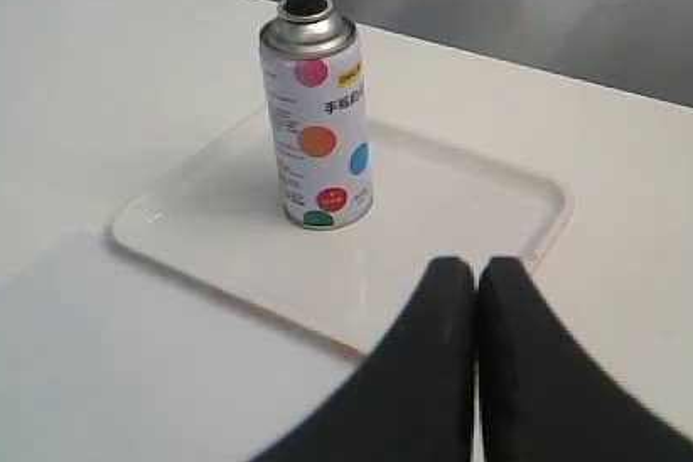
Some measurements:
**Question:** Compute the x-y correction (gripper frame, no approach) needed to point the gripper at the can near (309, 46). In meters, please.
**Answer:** 0.083 left; 0.043 down

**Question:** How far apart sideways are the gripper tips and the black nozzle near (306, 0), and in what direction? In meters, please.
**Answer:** 0.086 left

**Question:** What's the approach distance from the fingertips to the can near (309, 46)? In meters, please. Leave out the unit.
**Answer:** 0.348

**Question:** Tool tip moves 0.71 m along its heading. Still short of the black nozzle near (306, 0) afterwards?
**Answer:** no

